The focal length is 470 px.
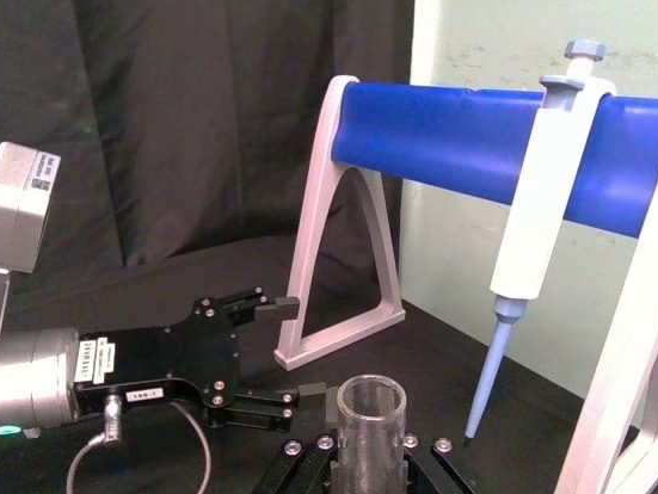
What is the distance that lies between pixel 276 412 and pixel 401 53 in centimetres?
70.6

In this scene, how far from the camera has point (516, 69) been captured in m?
0.72

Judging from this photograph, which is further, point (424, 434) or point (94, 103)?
point (94, 103)

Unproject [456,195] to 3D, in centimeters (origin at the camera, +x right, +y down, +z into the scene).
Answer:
(24.3, -9.9, 89.7)

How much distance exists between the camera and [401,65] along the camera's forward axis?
83.0 cm

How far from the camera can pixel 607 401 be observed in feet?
0.80

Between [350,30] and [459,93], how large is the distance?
1.645ft

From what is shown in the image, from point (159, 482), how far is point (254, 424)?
121 mm

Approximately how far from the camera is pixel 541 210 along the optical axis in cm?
24.6

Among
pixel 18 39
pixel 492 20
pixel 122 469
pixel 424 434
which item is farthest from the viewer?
pixel 492 20

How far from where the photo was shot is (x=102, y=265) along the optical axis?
2.287 feet

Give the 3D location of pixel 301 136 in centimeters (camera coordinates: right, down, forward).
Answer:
(-4.6, -18.4, 78.5)

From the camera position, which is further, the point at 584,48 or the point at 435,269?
the point at 435,269

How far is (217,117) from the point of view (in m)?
0.70

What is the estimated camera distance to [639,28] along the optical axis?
0.57 m

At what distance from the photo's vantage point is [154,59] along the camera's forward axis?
63.4 centimetres

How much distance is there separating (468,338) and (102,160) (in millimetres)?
535

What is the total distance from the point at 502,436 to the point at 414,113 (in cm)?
27.8

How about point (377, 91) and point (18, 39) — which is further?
point (18, 39)

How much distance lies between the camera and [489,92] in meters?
0.31

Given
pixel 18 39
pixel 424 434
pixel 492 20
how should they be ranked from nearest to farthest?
pixel 424 434 < pixel 18 39 < pixel 492 20

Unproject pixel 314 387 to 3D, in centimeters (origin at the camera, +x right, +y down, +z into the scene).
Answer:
(-0.9, 9.2, 30.9)

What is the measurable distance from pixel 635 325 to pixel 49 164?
28.3 cm
